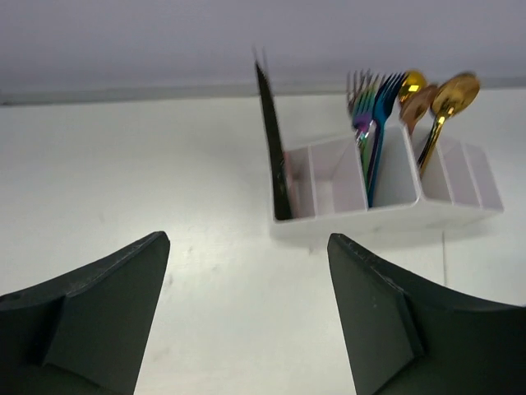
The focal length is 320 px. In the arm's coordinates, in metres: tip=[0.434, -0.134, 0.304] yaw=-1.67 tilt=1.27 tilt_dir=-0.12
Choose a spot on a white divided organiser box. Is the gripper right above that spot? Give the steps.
White divided organiser box: at (329, 183)
Where the gripper would land: (239, 298)
Gap right in the image ≈ 0.116 m
Gap up in the image ≈ 0.145 m
Image right, in the arm's axes = (cos(yaw), sin(yaw)) = (cos(-1.67), sin(-1.67)) = (-0.099, -0.995)
Image up, in the arm's axes = (-sin(yaw), cos(yaw)) = (0.995, -0.099)
Move = gap right * image right + gap up * image up = 0.116 * (-0.099, -0.995) + 0.145 * (0.995, -0.099) = (0.133, -0.130) m
Target = tip + move = (0.434, -0.134) + (0.133, -0.130) = (0.567, -0.264) m
Length of the move = sqrt(0.133^2 + (-0.130)^2) = 0.186 m
Lined up (within 0.02 m)? 0.186 >= 0.02, so no
